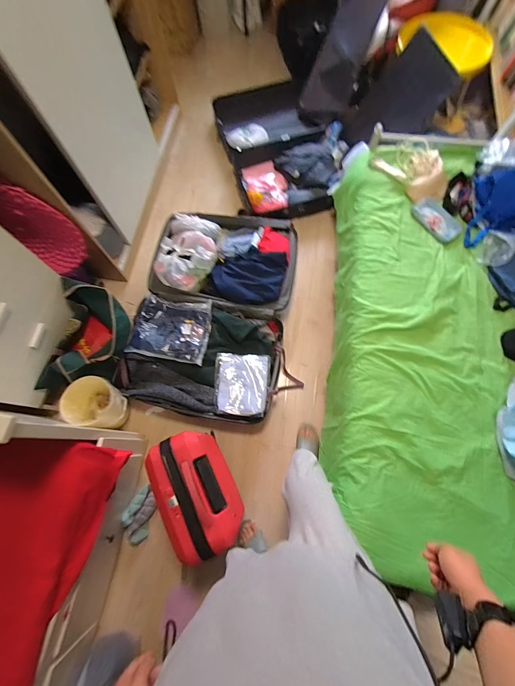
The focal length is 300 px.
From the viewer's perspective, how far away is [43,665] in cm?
95.8

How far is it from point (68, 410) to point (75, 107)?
1.274 m

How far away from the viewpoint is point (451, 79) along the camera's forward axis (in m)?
1.498

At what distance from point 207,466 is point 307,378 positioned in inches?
29.42

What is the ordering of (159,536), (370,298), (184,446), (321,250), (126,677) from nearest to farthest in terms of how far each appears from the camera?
1. (126,677)
2. (184,446)
3. (370,298)
4. (159,536)
5. (321,250)

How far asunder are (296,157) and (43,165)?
139.2 centimetres

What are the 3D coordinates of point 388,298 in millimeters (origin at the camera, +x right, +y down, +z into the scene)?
(552, -186, 1250)

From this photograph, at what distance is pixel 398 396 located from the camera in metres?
1.091

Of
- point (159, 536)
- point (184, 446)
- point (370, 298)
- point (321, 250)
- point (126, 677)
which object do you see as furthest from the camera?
point (321, 250)

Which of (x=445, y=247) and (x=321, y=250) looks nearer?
(x=445, y=247)

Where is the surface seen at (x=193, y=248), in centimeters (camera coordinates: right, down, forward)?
(-33.9, -50.0, 156.7)

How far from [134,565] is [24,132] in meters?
1.807

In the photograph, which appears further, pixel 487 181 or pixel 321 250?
pixel 321 250

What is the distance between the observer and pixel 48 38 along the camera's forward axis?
1.023 m

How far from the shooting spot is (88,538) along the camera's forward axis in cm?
104.3

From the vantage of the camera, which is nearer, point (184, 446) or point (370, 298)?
point (184, 446)

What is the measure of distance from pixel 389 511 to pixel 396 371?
1.563 feet

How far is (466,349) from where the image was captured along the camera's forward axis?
1142mm

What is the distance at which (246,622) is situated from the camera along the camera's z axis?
0.365m

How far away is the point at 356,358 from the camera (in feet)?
3.832

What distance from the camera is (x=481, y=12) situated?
1.769 m

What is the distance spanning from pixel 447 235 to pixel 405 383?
698 millimetres

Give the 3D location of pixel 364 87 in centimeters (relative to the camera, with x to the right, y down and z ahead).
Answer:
(76.7, -184.1, 213.7)
